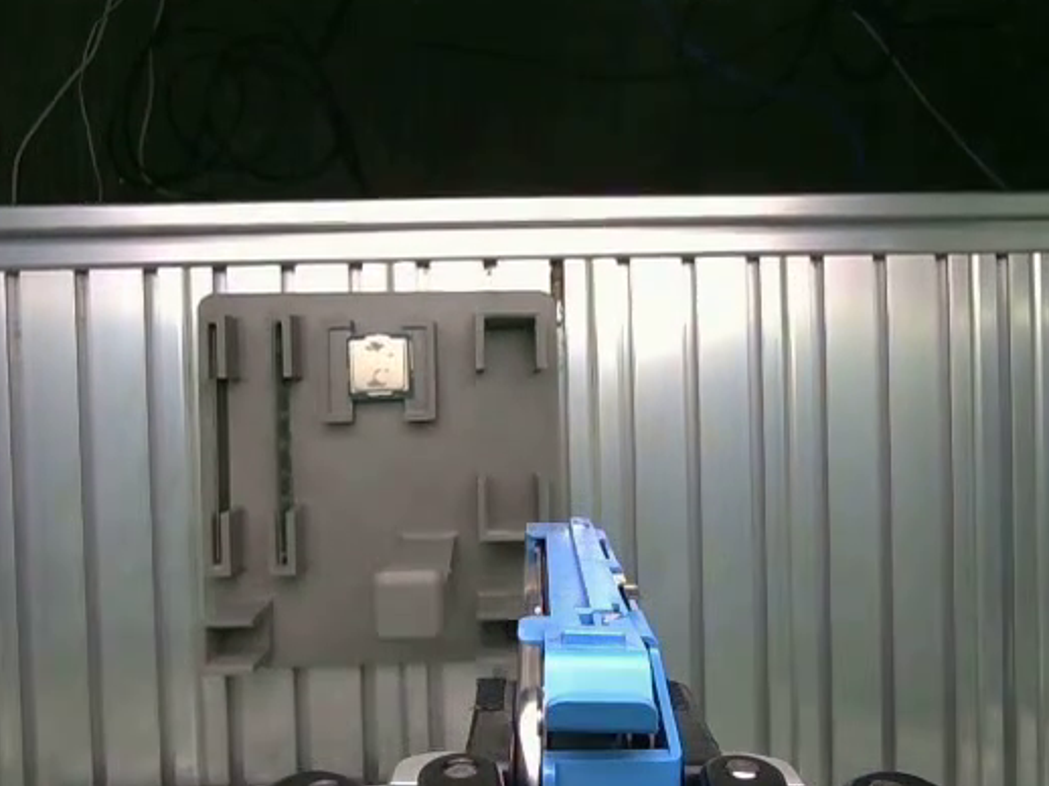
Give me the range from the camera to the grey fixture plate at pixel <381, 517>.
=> Around 46.9 cm
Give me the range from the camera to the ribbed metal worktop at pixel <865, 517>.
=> Around 49.3 cm
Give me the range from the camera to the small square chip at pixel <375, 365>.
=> Around 45.5 cm
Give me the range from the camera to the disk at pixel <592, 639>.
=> Around 13.9 cm
